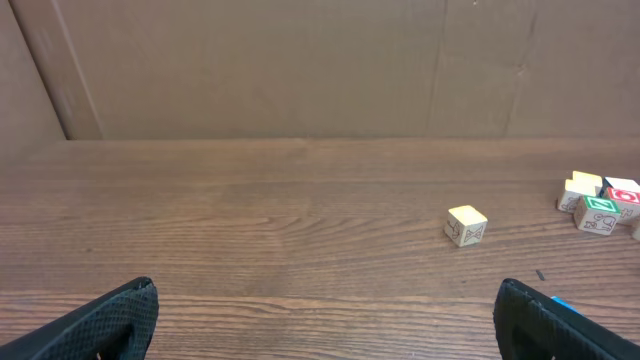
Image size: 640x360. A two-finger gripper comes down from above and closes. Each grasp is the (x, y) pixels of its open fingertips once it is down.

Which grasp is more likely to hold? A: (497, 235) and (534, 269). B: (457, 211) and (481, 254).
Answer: B

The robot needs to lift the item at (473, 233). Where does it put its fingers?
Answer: [[439, 216], [492, 246]]

